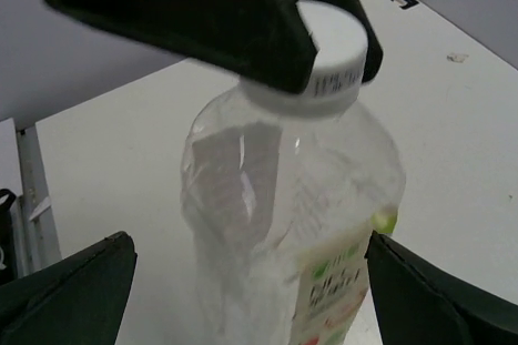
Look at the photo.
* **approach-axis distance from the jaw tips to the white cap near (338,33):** 0.048 metres
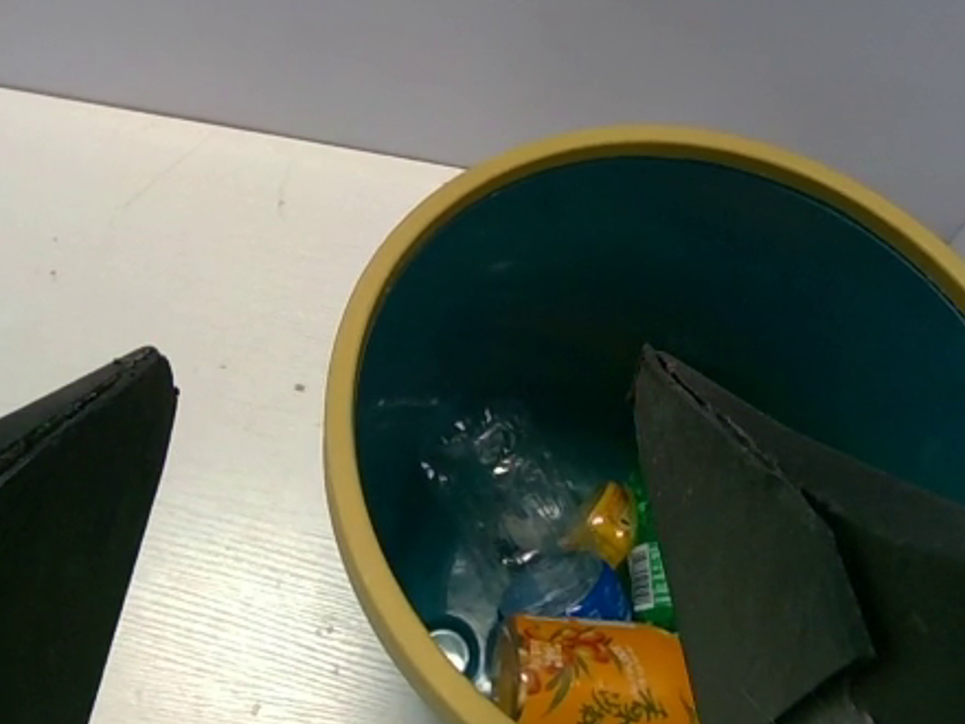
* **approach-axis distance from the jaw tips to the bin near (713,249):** 0.169 metres
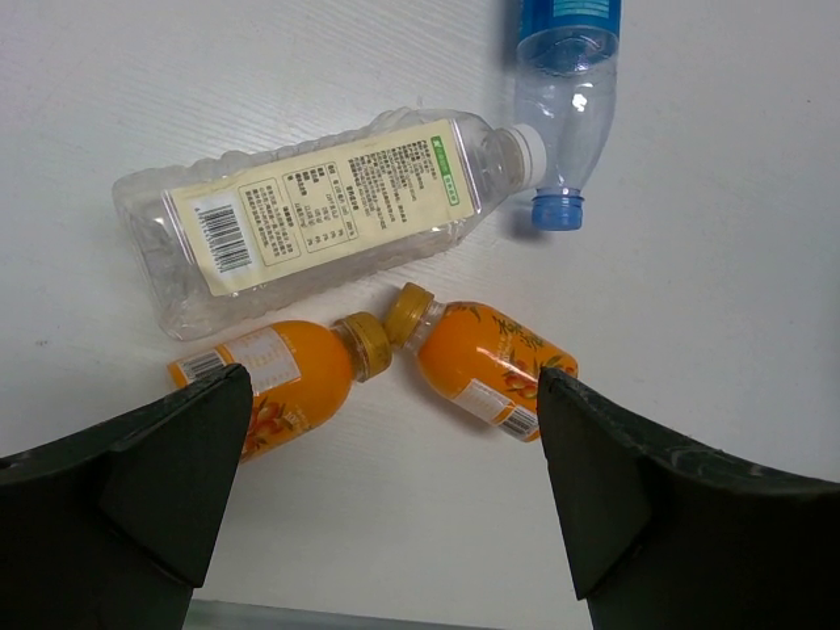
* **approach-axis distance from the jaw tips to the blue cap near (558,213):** 0.178 metres
